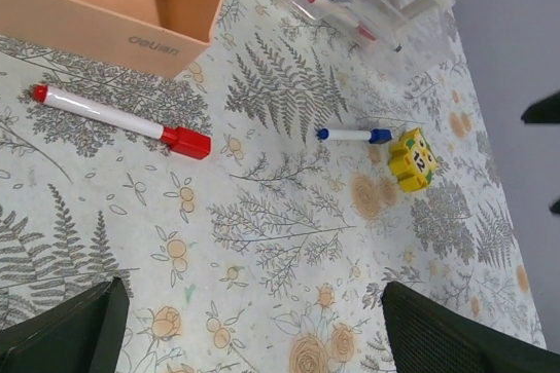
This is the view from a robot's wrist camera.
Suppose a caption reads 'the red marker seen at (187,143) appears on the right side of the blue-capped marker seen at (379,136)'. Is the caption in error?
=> yes
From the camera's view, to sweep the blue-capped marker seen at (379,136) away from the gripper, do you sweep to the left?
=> no
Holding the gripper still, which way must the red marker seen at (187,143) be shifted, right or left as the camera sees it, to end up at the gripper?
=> right
